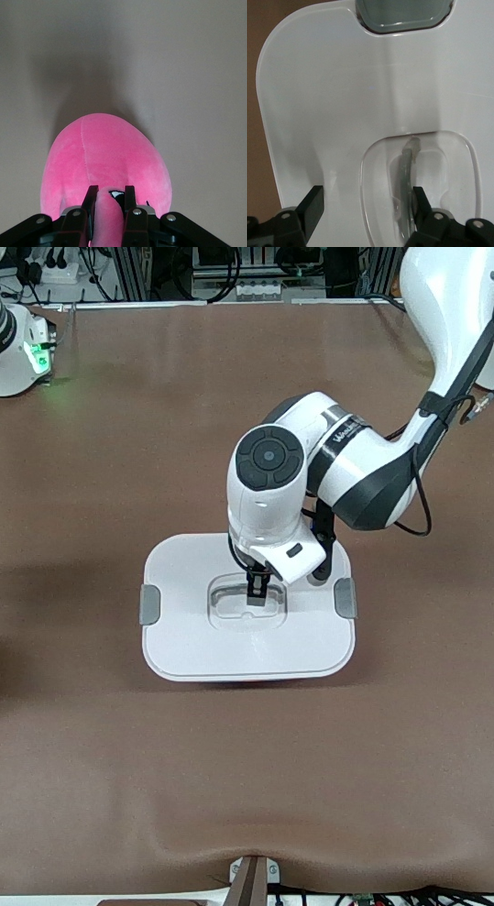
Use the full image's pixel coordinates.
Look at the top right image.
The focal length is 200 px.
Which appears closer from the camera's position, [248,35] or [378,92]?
[378,92]

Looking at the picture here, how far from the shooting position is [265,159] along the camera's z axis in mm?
329

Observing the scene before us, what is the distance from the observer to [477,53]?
0.15m

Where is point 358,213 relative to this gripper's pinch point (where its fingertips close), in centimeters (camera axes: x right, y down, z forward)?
(-0.7, 0.9, -0.2)

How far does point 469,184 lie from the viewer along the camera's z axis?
0.15 meters

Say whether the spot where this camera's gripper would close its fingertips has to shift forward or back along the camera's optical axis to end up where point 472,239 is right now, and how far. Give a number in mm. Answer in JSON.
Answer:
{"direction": "back", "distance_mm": 71}

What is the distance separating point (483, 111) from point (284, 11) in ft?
0.96

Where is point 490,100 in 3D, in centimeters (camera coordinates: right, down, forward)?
(9.9, -1.9, 16.0)

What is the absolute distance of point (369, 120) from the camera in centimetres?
15.0

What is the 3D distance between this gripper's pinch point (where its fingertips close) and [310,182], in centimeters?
5.3

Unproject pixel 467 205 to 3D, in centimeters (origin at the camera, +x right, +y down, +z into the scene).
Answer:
(7.9, 6.8, 15.8)

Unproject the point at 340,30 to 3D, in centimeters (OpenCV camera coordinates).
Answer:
(-2.3, -7.1, 15.5)

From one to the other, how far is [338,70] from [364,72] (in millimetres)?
21

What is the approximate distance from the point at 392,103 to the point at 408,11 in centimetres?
7.4

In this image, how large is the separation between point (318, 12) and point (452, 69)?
113 millimetres

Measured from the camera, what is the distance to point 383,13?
0.15 m

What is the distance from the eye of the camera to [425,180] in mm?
155

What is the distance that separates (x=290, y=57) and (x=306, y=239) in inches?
5.12

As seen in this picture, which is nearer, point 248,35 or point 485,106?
point 485,106

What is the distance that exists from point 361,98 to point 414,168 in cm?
6.8

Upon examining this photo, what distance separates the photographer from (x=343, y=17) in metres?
0.15

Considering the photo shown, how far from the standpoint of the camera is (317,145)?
0.549ft

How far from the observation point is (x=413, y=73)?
0.526 feet

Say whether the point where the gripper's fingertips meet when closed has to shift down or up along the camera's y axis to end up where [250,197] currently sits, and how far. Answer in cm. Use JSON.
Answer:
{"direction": "down", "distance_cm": 6.0}

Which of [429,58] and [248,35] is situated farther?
[248,35]
